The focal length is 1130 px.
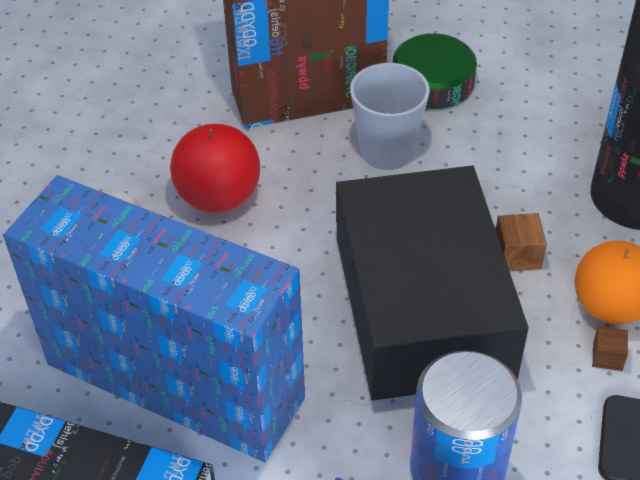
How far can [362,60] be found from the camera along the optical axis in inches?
43.26

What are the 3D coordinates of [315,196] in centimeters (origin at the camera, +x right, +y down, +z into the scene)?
(-0.4, -4.1, 106.6)

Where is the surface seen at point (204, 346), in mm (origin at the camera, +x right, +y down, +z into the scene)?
(-81, 75, 794)

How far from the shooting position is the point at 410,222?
94.3cm

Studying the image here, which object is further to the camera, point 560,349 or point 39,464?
point 560,349

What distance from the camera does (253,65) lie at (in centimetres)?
106.9

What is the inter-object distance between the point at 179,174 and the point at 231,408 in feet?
0.844

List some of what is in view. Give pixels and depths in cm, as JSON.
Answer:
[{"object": "cube", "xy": [610, 348], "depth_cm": 91.8}, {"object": "can", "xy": [440, 67], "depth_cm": 113.1}]

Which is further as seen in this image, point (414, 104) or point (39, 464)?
point (414, 104)

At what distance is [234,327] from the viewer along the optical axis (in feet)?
2.494

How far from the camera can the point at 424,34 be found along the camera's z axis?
3.821 ft

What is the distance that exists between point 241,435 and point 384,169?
33.3 cm

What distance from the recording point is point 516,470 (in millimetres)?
875

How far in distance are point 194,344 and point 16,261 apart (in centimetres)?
15.3

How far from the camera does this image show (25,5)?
4.141 feet

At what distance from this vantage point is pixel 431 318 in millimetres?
878

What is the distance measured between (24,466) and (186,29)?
1.835 feet

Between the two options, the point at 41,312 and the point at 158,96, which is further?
the point at 158,96
